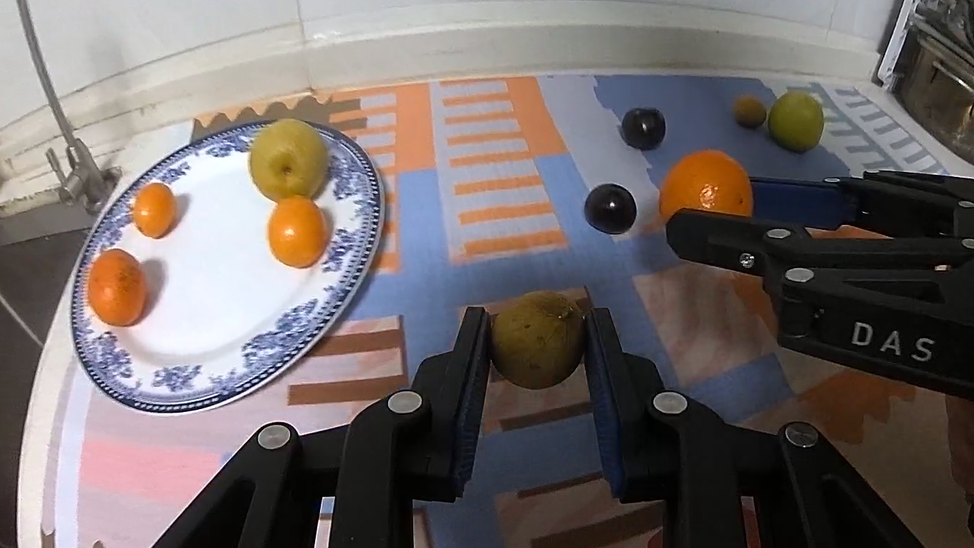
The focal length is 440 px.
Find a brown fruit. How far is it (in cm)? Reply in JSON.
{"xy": [538, 349], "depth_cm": 10.4}
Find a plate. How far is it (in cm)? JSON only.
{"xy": [205, 366], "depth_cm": 14.7}
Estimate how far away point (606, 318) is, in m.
0.11
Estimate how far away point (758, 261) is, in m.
0.12
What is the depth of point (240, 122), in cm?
29.2
